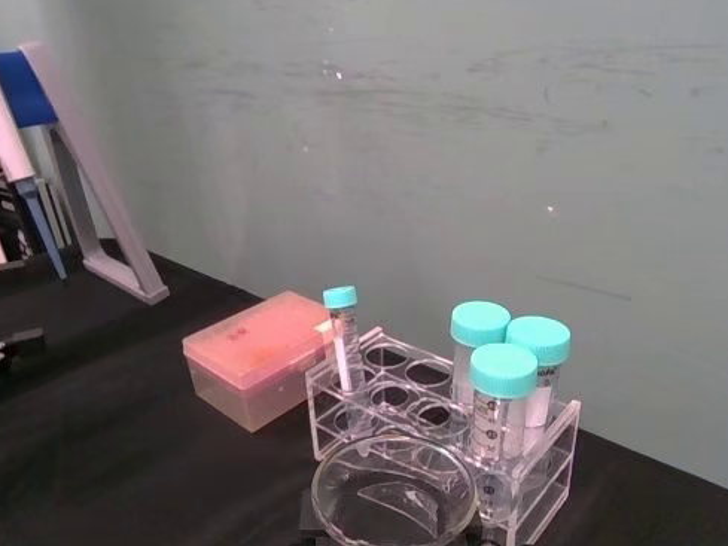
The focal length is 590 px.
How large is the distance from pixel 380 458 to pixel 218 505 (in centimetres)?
27.4

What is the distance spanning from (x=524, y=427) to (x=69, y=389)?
40.4 centimetres

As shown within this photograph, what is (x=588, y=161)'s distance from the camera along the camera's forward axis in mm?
641

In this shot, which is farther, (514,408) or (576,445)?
(576,445)

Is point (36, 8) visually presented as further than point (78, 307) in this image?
Yes

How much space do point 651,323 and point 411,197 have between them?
0.34 metres

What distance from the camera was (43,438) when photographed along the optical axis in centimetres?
45.4

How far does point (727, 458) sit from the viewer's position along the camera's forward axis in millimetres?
658

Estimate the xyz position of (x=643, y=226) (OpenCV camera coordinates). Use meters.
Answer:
(0.295, -0.048, 0.628)

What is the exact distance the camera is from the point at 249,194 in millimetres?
1071

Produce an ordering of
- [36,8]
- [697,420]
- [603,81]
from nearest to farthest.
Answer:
[603,81] → [697,420] → [36,8]

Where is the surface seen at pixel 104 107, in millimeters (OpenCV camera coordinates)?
(-587, -374, 1318)

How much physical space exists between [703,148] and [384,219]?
1.389 feet

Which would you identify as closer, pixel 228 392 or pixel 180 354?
pixel 228 392

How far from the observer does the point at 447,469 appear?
0.15 meters

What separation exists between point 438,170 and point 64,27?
1.02m

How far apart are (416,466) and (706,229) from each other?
0.55 m

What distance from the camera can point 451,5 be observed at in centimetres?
68.0

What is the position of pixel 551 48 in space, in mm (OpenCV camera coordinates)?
(195, -234, 625)

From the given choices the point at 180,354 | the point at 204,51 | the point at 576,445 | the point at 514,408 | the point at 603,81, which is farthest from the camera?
the point at 204,51

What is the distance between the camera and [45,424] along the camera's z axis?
0.47 metres

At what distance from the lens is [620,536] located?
1.132 ft

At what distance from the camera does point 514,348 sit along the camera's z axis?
12.32 inches
